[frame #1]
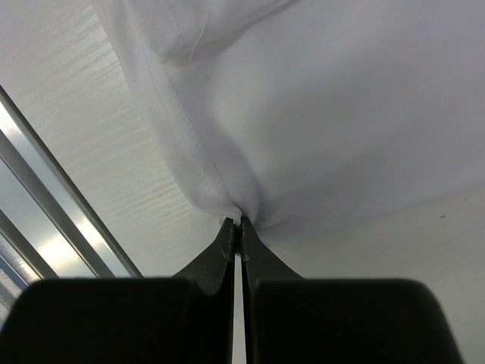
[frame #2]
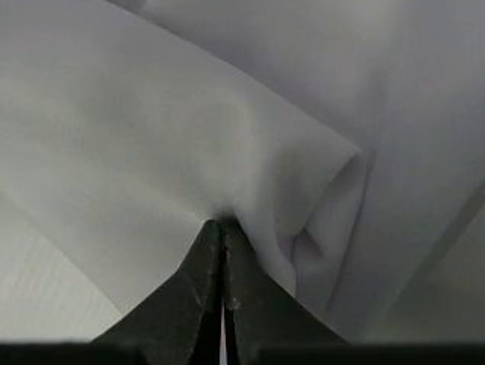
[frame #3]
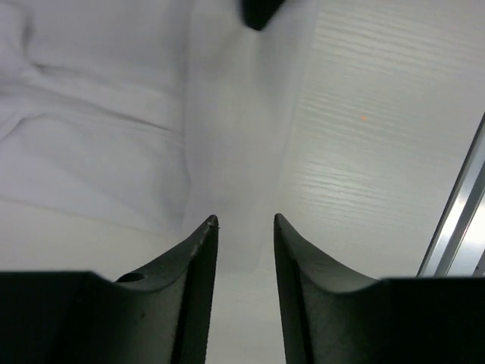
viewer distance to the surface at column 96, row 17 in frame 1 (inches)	5
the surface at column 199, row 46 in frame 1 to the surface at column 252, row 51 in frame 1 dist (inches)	1
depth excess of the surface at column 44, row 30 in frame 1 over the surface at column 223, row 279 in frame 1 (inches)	2
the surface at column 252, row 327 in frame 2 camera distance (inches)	3
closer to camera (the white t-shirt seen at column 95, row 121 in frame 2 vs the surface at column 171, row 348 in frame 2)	surface at column 171, row 348 in frame 2
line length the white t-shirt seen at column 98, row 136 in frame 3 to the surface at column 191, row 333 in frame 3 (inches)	8
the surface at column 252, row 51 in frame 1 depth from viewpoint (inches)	5
